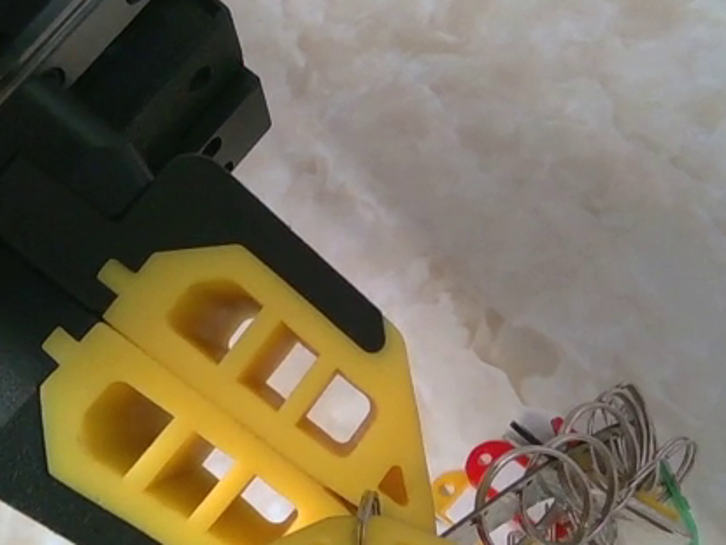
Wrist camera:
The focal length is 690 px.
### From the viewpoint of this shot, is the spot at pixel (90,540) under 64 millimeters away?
No

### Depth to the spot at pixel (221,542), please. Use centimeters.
9.9

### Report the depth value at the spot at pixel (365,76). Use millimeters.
392

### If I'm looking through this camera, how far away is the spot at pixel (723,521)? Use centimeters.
24.4

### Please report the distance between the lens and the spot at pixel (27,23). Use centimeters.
9.9

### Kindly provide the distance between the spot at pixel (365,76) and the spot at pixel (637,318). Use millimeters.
201

